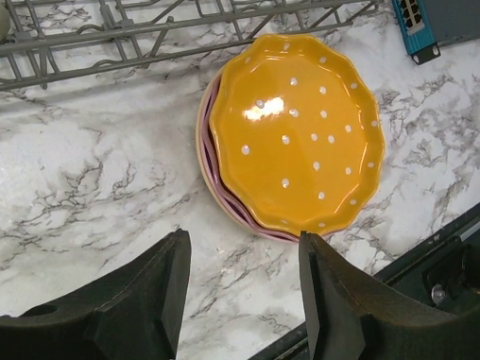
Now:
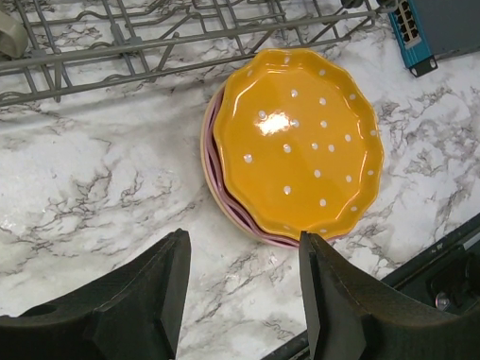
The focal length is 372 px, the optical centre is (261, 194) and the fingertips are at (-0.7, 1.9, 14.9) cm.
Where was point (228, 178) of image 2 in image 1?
[224, 171]
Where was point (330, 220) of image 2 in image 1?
[328, 214]
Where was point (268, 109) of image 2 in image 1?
[267, 98]
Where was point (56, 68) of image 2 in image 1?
[41, 53]
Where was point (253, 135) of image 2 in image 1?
[251, 126]
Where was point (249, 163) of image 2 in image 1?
[247, 155]
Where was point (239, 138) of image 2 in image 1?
[236, 129]
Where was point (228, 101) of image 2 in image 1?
[225, 90]
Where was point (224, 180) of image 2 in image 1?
[220, 173]
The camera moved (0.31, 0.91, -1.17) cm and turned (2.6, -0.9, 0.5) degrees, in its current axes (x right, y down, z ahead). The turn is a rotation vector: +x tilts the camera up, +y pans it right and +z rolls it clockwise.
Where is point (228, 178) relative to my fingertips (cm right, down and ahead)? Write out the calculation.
Match in image 1: (224, 171)
Lens distortion: small
With the camera's turn undone = (224, 171) rotated by (-2.6, 0.9, -0.5) degrees = (230, 188)
Parallax in y = 188 - 178 = 10 px
Pixels from centre = 188 - 194 = -6 px
Depth = (focal length * move down - pixels from centre * move ahead) / parallax = (372 * 0.91 - (-6) * (-1.17)) / 10 = (338.52 - 7.02) / 10 = 331.5 / 10 = 33.1 cm
Right of the camera = (x - centre x) * depth / focal length = (228 - 261) * 33.1 / 372 = -2.9 cm
Down from the camera = (y - centre y) * depth / focal length = (178 - 194) * 33.1 / 372 = -1.4 cm
From the fingertips = (right, down, depth) - fingertips = (-2.9, -1.4, 33.1) - (-0.7, 1.9, 14.9) = (-2.2, -3.3, 18.2) cm
Would closing now pinch that exact spot? no
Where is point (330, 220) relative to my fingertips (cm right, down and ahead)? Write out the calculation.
Match in image 1: (328, 214)
Lens distortion: small
With the camera's turn undone = (328, 214) rotated by (-2.6, 0.9, -0.5) degrees = (335, 230)
Parallax in y = 230 - 220 = 10 px
Pixels from centre = 230 - 194 = 36 px
Depth = (focal length * move down - pixels from centre * move ahead) / parallax = (372 * 0.91 - 36 * (-1.17)) / 10 = (338.52 - (-42.12)) / 10 = 380.64 / 10 = 38.1 cm
Right of the camera = (x - centre x) * depth / focal length = (330 - 261) * 38.1 / 372 = 7.1 cm
Down from the camera = (y - centre y) * depth / focal length = (220 - 194) * 38.1 / 372 = 2.7 cm
From the fingertips = (right, down, depth) - fingertips = (7.1, 2.7, 38.1) - (-0.7, 1.9, 14.9) = (7.8, 0.8, 23.2) cm
Would closing now pinch that exact spot? no
